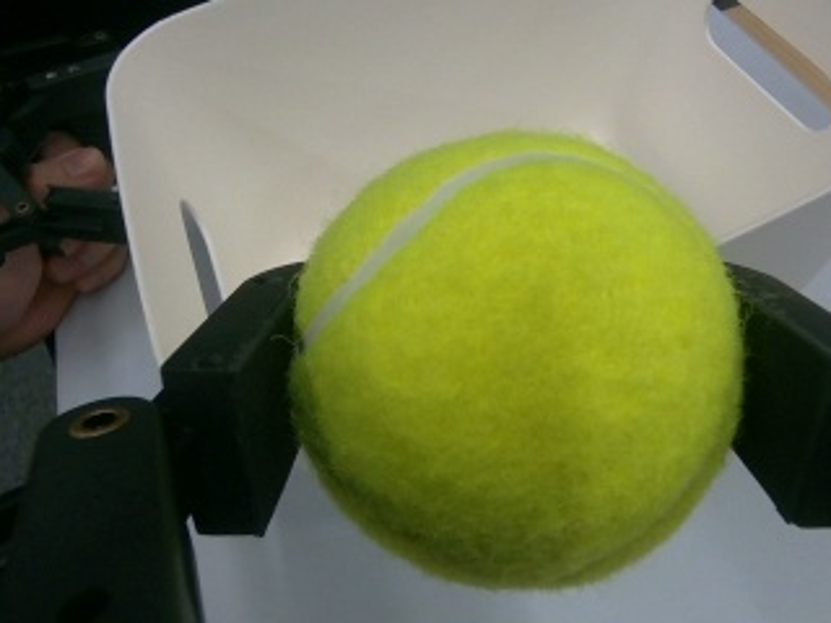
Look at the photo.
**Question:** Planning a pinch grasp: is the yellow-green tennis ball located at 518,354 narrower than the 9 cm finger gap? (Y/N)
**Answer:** Y.

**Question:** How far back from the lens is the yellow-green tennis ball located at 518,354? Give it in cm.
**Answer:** The camera is 7.0 cm from the yellow-green tennis ball located at 518,354.

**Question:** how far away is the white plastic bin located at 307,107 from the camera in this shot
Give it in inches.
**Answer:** Roughly 10.7 in.

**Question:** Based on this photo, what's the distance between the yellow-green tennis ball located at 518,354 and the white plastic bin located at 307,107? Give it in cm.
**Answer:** About 24.1 cm, straight-line.

